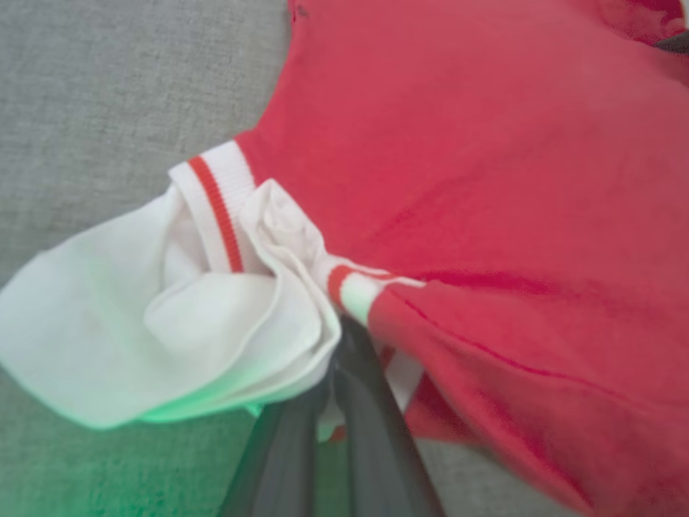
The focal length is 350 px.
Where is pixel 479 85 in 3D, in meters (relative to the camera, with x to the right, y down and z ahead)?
(0.058, -0.074, 0.152)

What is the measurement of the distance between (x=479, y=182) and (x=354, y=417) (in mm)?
101

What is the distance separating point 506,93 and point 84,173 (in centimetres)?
16.1

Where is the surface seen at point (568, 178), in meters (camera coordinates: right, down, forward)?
(0.093, -0.033, 0.145)

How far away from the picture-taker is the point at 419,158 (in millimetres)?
129

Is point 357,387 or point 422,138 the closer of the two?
point 357,387

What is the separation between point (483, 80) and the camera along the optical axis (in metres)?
0.153

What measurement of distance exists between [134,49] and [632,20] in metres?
0.272

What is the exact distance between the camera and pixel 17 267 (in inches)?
3.13

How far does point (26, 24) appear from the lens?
0.106 m

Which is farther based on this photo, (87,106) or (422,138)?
(422,138)

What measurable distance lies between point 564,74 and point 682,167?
72mm

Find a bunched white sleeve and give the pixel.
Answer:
(163, 324)

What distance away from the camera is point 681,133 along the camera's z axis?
0.569 ft

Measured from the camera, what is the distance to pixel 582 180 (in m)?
0.147

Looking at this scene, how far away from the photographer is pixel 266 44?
12.8 centimetres

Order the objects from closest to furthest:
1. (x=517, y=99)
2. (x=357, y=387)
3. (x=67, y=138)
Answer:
(x=357, y=387) → (x=67, y=138) → (x=517, y=99)

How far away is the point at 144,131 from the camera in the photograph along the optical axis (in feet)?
0.332
